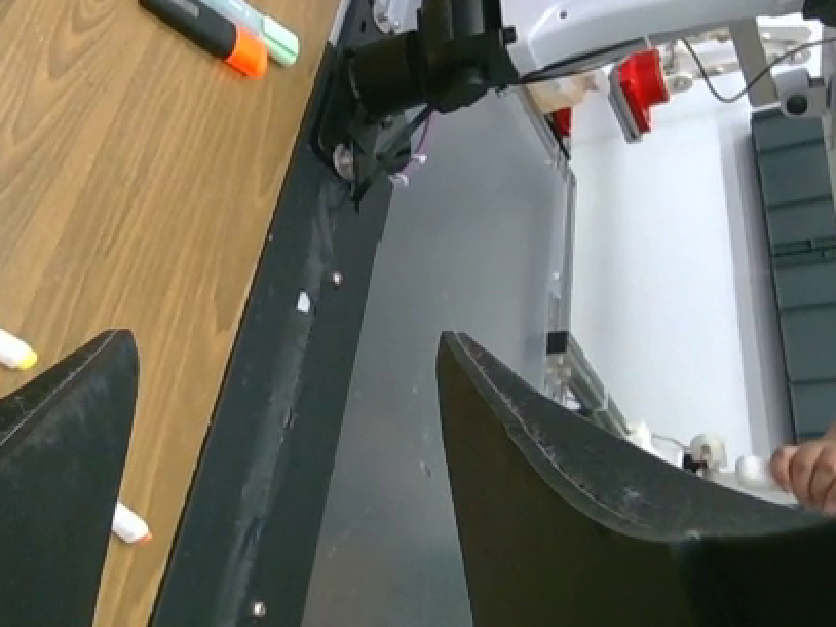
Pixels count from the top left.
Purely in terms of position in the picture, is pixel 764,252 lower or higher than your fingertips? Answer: higher
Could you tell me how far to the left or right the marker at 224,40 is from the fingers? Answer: 56 mm left
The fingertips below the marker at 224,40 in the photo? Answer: yes
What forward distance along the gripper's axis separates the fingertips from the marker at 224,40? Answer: ~364 mm
